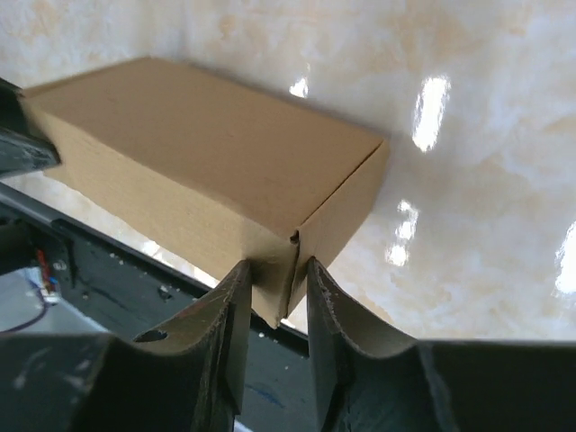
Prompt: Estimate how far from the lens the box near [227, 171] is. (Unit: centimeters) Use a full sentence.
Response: The distance from the camera to the box near [227, 171] is 15.2 centimeters.

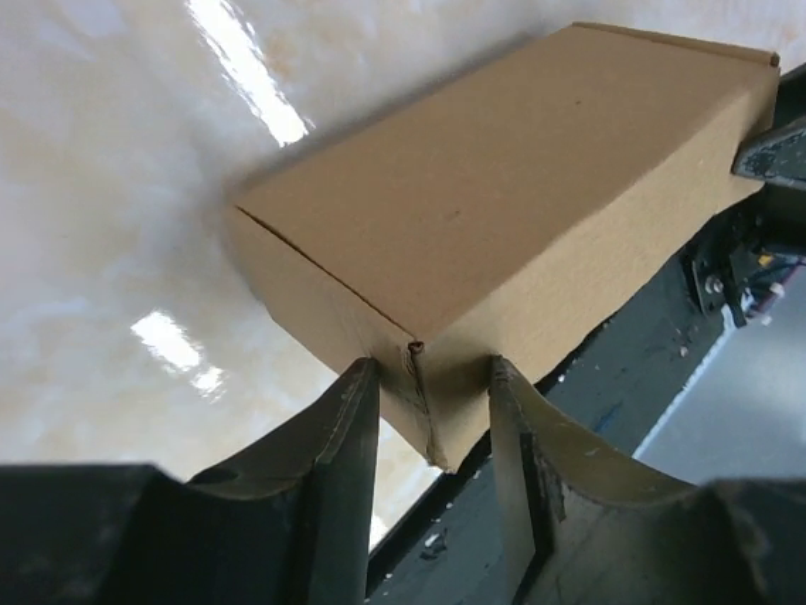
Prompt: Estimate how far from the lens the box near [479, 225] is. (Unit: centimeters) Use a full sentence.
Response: The distance from the camera to the box near [479, 225] is 14.9 centimeters.

